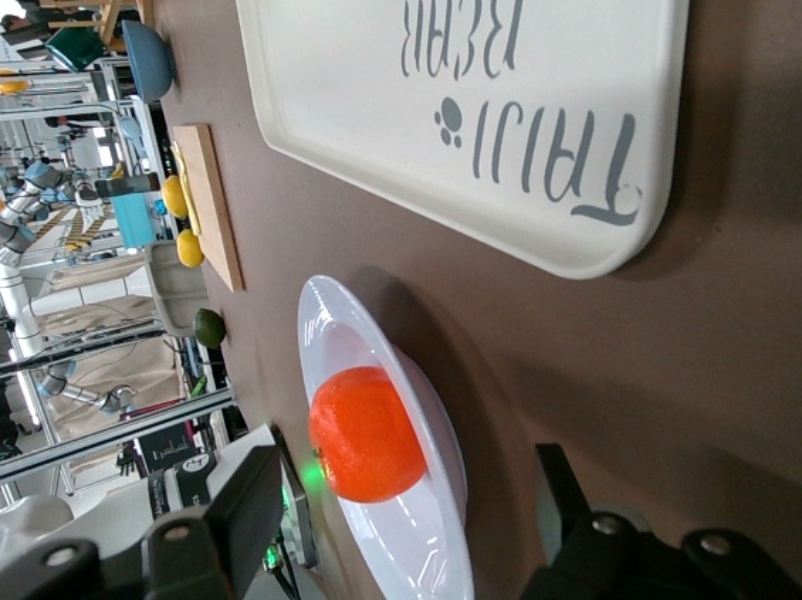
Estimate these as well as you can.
side shift to align with the orange at pixel column 362, row 433 (inches; count right as positive):
-1
gap fingertips the plate at pixel column 409, row 536 (inches):
8
the tray at pixel column 479, row 74 ahead of fingertips along the gripper's pointing direction (inches):
2
the orange at pixel column 362, row 433 offset from the fingertips along pointing direction (inches):
5
the tray at pixel column 479, row 74 offset above or below gripper aim (wrist camera) (inches; use signs: + is down):
-5
